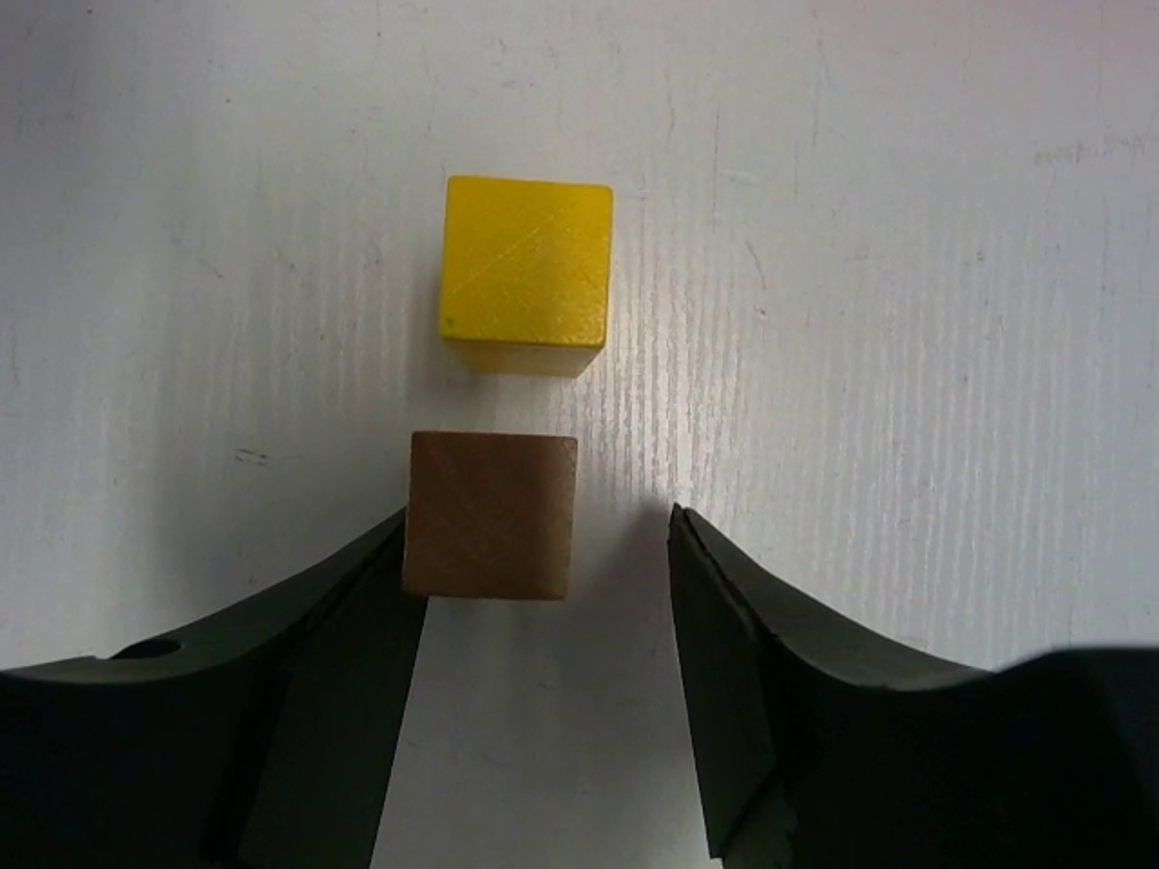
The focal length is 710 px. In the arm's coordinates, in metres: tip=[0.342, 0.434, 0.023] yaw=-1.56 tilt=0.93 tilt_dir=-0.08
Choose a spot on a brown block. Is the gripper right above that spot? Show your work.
Brown block: at (489, 515)
Spot straight below the gripper: (549, 524)
Offset right in the image: about -0.012 m
Offset up in the image: about 0.005 m
Image right, in the arm's axes = (cos(yaw), sin(yaw)) = (cos(-1.56), sin(-1.56)) = (0.011, -1.000)
Image up, in the arm's axes = (-sin(yaw), cos(yaw)) = (1.000, 0.011)
Move = offset right * image right + offset up * image up = -0.012 * (0.011, -1.000) + 0.005 * (1.000, 0.011) = (0.005, 0.012) m
Target = tip + move = (0.342, 0.434) + (0.005, 0.012) = (0.347, 0.446) m
Length of the move = sqrt(0.005^2 + 0.012^2) = 0.013 m
Lined up (within 0.02 m)? 0.013 < 0.02, so yes
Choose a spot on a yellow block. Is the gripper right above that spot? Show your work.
Yellow block: at (527, 256)
Spot straight below the gripper: (549, 524)
Offset right in the image: about -0.008 m
Offset up in the image: about 0.042 m
Image right, in the arm's axes = (cos(yaw), sin(yaw)) = (cos(-1.56), sin(-1.56)) = (0.011, -1.000)
Image up, in the arm's axes = (-sin(yaw), cos(yaw)) = (1.000, 0.011)
Move = offset right * image right + offset up * image up = -0.008 * (0.011, -1.000) + 0.042 * (1.000, 0.011) = (0.042, 0.008) m
Target = tip + move = (0.342, 0.434) + (0.042, 0.008) = (0.384, 0.442) m
Length of the move = sqrt(0.042^2 + 0.008^2) = 0.043 m
Lined up (within 0.02 m)? 0.043 >= 0.02, so no
